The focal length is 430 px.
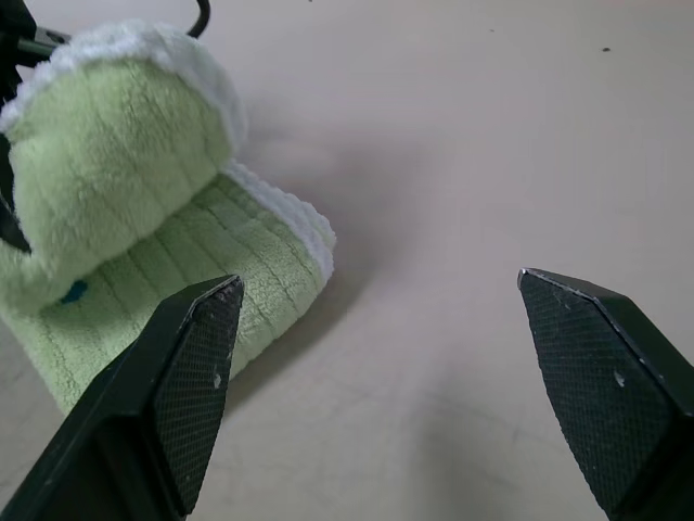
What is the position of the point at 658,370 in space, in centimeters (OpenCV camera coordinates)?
(4.5, 1.6, 6.1)

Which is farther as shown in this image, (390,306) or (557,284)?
(390,306)

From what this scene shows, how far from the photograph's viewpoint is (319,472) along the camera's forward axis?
5.57 inches

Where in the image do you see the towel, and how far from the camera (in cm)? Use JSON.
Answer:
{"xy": [131, 216], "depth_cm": 14.1}

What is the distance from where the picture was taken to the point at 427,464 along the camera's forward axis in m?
0.140

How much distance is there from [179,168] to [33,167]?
0.041 m

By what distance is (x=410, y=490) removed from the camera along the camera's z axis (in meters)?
0.136

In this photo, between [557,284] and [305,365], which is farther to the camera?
[305,365]

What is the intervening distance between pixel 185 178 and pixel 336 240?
0.073 m

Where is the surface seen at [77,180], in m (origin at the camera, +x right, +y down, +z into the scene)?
(-0.077, -0.023, 0.125)

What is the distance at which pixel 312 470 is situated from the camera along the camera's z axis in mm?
142

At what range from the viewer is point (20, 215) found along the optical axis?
127 millimetres

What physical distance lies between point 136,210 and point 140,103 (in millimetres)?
34

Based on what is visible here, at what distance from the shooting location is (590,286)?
8.2 cm

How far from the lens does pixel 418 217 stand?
0.206 metres

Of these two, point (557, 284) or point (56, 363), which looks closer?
point (557, 284)

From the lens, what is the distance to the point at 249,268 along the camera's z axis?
0.164 metres

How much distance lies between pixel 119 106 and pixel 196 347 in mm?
89
